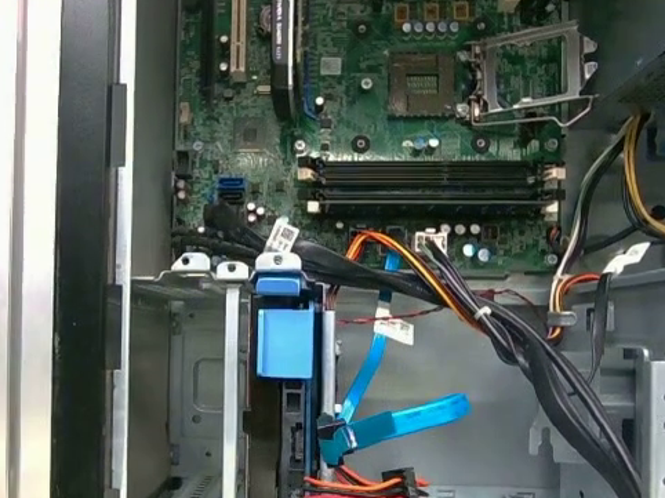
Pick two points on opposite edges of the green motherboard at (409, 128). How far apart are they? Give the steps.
Actual span ≈ 24.1 cm
Endpoints: (176, 127), (558, 130)
Span in pixels = sqrt((558 - 176)^2 + (130 - 127)^2) = 382 px
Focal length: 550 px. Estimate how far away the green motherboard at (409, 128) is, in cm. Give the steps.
Distance from the camera = focal length * actual span / span in pixels = 550 * 24.1 / 382 = 34.7 cm
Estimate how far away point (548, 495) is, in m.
0.351
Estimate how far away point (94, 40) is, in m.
0.200
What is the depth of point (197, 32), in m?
0.358
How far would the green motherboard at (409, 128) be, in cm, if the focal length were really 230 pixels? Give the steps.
Distance from the camera = focal length * actual span / span in pixels = 230 * 24.1 / 382 = 14.5 cm
